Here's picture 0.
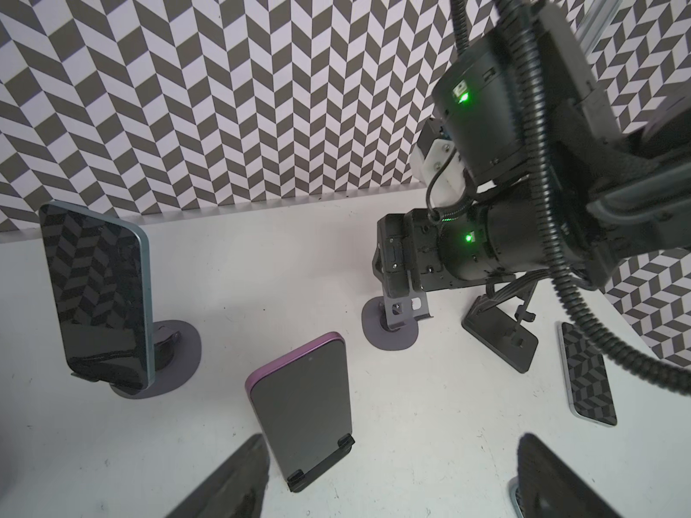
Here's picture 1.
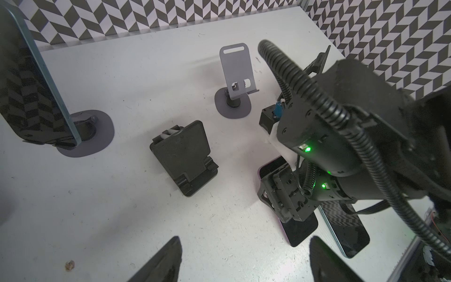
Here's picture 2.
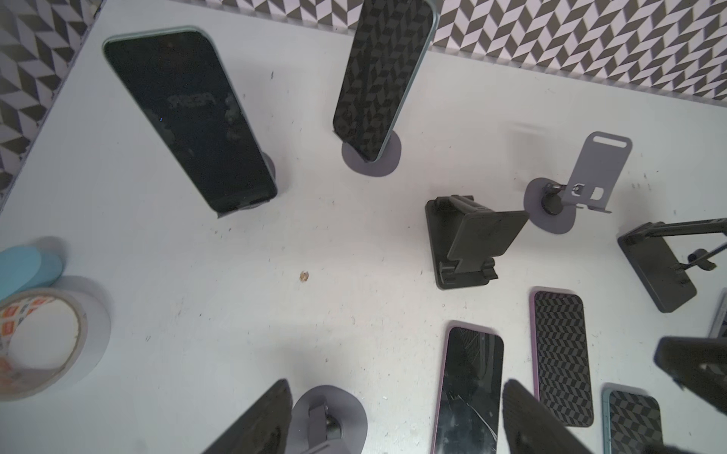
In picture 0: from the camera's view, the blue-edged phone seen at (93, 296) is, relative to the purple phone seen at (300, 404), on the left.
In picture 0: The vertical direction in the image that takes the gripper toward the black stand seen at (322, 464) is down.
